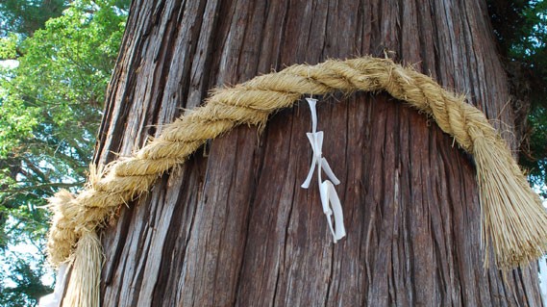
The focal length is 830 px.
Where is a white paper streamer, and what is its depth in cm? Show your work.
Pixel: (324, 185)
Edges: (307, 98), (337, 239)
Size in the image = √((337 - 307)² + (239 - 98)²) = 144 px
Actual size ≈ 40.9 cm
Depth = focal length × actual size / size in the image = 830 × 40.9 / 144 = 235.7 cm
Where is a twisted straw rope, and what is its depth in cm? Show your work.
Pixel: (286, 88)
Edges: (52, 199), (509, 153)
Size in the image = √((509 - 52)² + (199 - 153)²) = 459 px
Actual size ≈ 138.6 cm
Depth = focal length × actual size / size in the image = 830 × 138.6 / 459 = 250.6 cm
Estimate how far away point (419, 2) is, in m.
2.797
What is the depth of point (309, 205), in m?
2.404
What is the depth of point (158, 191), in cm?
252.8
